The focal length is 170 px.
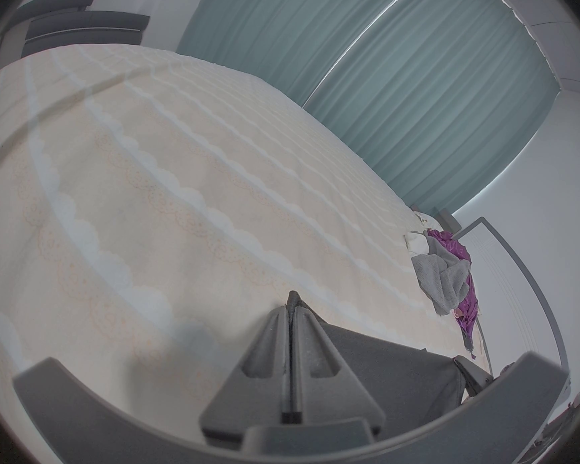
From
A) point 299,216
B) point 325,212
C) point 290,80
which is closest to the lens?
point 299,216

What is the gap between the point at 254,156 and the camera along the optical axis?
21.6 cm

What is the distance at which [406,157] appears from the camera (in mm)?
1191

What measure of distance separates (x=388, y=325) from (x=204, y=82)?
0.575 m

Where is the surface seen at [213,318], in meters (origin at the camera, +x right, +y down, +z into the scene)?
(-0.043, 0.049, 0.087)

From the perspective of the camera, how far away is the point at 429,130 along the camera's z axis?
0.993 metres

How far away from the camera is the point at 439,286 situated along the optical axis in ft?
0.985

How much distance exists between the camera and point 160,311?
0.072 metres

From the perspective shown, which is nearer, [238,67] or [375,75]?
[375,75]

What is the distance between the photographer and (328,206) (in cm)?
25.8

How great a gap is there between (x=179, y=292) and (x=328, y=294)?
4.71 inches

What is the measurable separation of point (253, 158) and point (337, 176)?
24.1 cm

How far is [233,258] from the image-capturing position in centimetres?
11.8

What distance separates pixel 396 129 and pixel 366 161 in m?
0.367

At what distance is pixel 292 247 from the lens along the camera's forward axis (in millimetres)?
160

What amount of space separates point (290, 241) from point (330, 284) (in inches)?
2.23

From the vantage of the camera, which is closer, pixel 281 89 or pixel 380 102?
pixel 380 102

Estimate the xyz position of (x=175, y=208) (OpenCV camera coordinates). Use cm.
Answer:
(-8.3, -1.6, 11.0)

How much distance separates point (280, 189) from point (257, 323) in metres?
0.152

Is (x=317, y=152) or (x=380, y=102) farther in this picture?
(x=380, y=102)

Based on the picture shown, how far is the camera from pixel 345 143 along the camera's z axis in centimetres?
128.4

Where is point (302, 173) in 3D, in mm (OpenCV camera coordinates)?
(20, -95, 273)

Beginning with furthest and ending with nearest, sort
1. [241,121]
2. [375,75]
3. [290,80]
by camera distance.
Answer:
[290,80], [375,75], [241,121]
